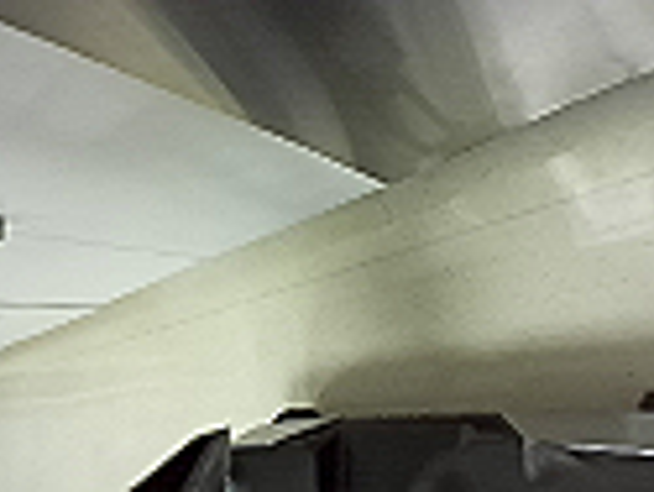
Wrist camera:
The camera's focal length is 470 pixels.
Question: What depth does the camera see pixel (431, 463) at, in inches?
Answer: 22.6 inches or so.

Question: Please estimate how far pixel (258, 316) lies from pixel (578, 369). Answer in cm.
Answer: My estimate is 65.0 centimetres.

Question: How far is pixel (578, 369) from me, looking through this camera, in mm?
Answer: The camera is 698 millimetres from pixel (578, 369).

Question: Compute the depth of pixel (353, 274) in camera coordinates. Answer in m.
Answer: Approximately 0.939 metres.

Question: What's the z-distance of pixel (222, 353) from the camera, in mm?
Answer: Roughly 1146 millimetres.

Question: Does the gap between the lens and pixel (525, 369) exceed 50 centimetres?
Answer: yes

